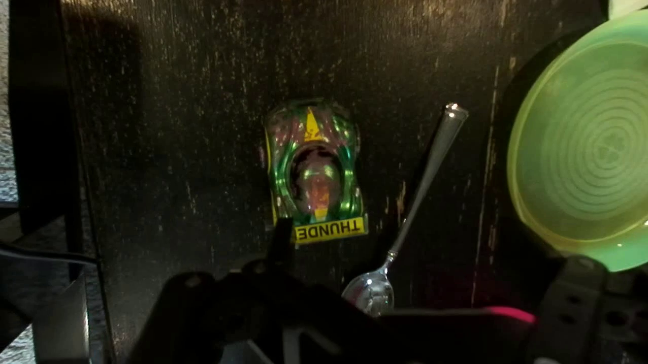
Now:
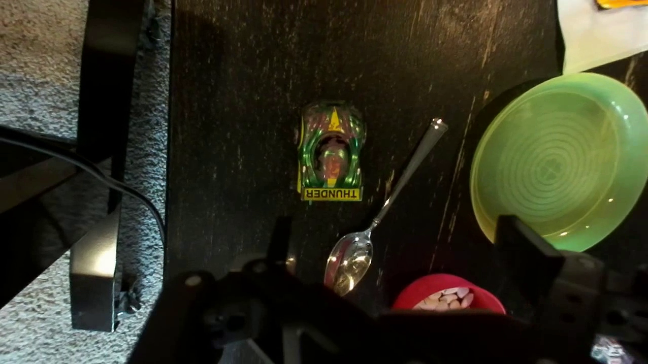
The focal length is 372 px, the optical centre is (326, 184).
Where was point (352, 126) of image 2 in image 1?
[338, 130]
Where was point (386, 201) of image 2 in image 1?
[401, 225]
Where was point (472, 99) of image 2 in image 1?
[495, 71]
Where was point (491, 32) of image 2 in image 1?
out of view
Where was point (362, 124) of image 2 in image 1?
[352, 126]
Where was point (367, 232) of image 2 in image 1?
[382, 270]
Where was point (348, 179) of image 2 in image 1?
[344, 205]
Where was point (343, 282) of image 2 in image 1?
hidden
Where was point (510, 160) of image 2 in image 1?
[557, 145]
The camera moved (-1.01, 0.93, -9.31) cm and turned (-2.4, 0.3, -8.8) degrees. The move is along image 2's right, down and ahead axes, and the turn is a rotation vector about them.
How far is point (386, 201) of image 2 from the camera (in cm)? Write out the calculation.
Same point in image 1: (401, 225)
Lens distortion: small
Without the rotation = (401, 225) rotated by (2.4, -0.3, 8.8) degrees = (393, 220)
Parallax in y = 220 - 201 = 19 px
Pixels from centre = 220 - 184 = 36 px
Depth = (focal length · move down - pixels from centre · move ahead) / parallax = (372 · 0.93 - 36 · (-9.31)) / 19 = (345.96 - (-335.16)) / 19 = 681.12 / 19 = 35.8 cm
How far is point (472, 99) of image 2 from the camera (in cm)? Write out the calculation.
Same point in image 1: (495, 71)
Lens distortion: small
Without the rotation = (495, 71) rotated by (2.4, -0.3, 8.8) degrees = (511, 82)
Parallax in x = 511 - 472 = 39 px
Pixels from centre = 511 - 326 = 185 px
Depth = (focal length · move right - pixels from centre · move ahead) / parallax = (372 · (-1.01) - 185 · (-9.31)) / 39 = (-375.72 - (-1722.35)) / 39 = 1346.63 / 39 = 34.5 cm
